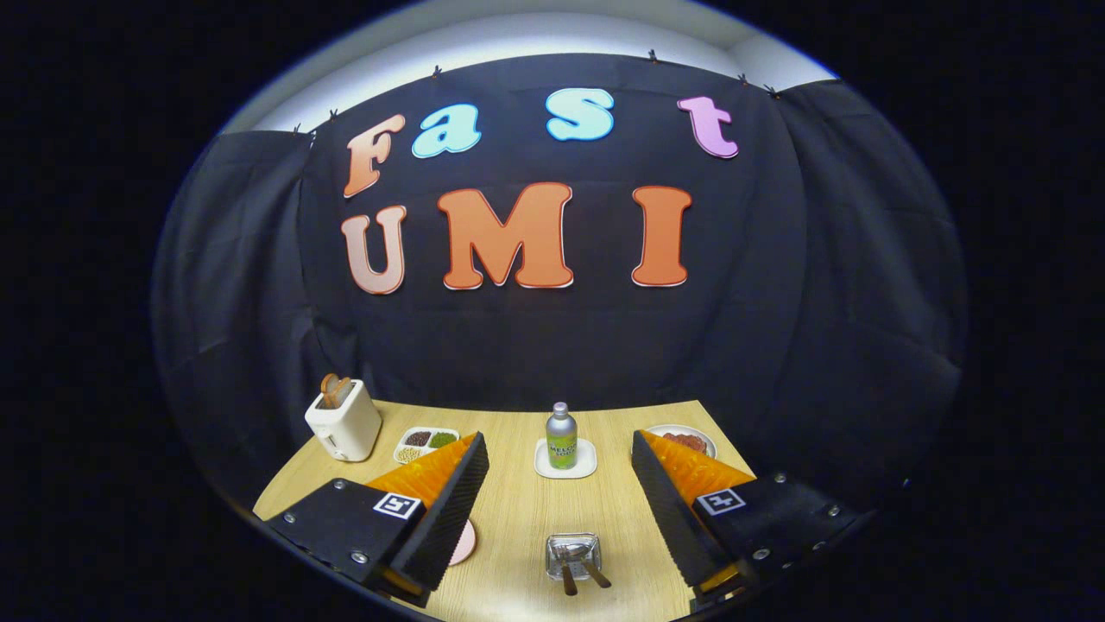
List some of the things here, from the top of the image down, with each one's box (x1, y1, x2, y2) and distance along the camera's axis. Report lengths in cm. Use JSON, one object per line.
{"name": "blue letter", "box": [412, 104, 481, 158], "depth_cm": 55.6}
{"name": "orange letter", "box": [344, 114, 405, 199], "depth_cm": 56.2}
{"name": "orange letter", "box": [439, 182, 573, 289], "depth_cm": 65.2}
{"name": "orange letter", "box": [631, 186, 691, 287], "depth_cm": 62.7}
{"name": "orange letter", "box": [341, 206, 407, 295], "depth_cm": 67.2}
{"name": "white toaster", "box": [305, 379, 382, 462], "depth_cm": 44.5}
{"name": "green silver bottle", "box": [546, 402, 578, 469], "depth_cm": 47.3}

